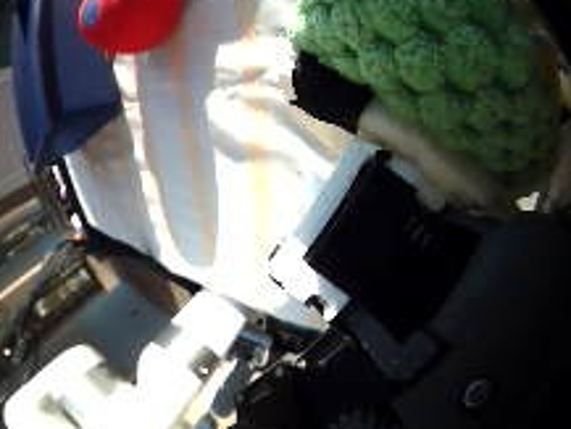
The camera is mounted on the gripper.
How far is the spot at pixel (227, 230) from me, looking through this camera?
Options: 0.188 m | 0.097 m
0.188 m
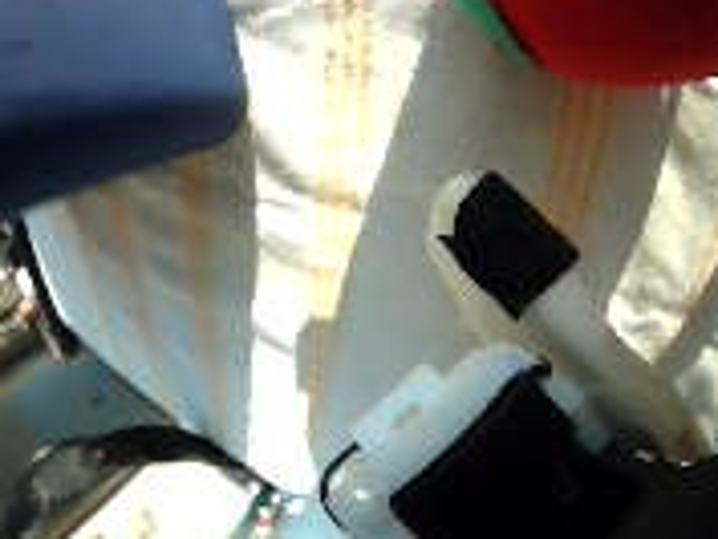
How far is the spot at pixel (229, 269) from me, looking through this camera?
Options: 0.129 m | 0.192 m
0.129 m
